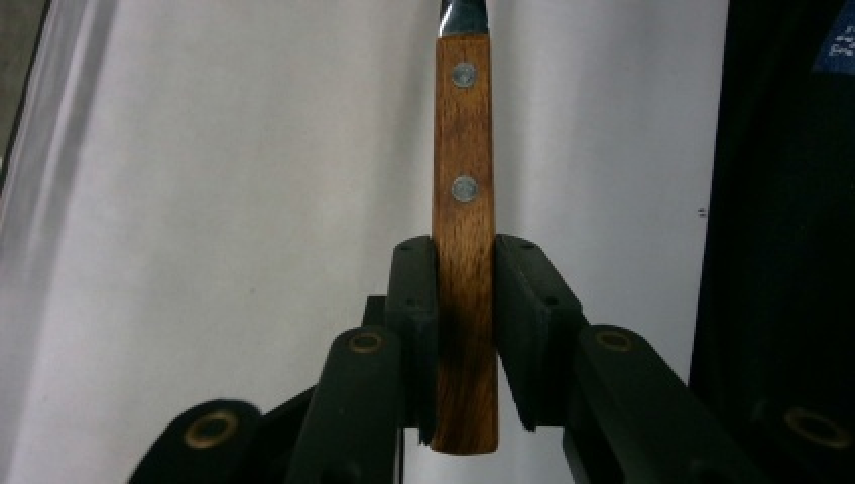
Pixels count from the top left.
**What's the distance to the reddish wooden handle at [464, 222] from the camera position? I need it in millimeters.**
90 millimeters.

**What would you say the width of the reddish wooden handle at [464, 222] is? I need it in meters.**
0.012 meters.

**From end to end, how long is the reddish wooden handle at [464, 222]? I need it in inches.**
3.4 inches.

